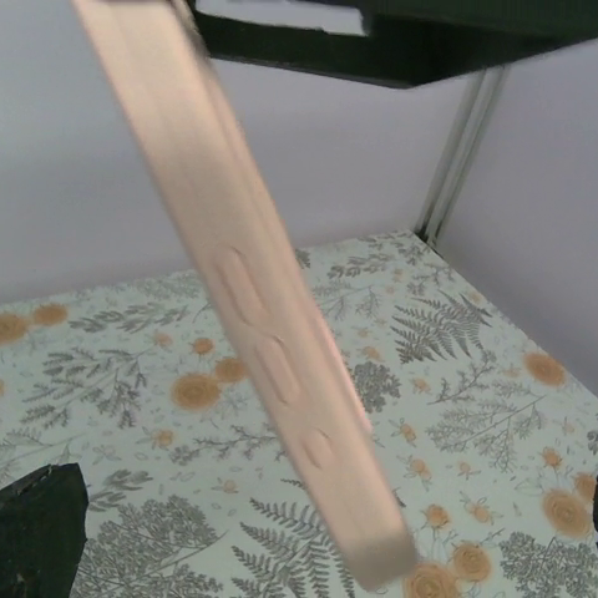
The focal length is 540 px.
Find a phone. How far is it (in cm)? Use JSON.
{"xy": [143, 34], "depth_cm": 6.8}
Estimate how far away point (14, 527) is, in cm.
7.5
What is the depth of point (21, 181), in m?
0.443
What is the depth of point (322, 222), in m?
0.666
